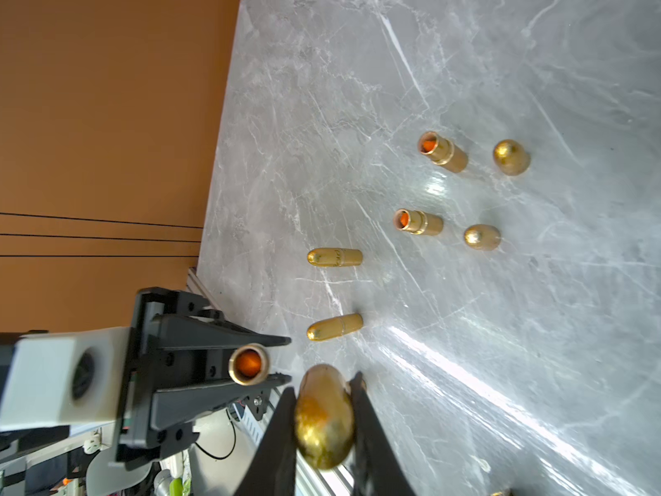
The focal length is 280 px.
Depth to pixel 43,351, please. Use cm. Around 10.6 centimetres.
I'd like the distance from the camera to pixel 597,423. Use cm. Around 18.4 centimetres.
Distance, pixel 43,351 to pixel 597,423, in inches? Around 11.9 inches.
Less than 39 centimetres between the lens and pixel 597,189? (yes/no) Yes.
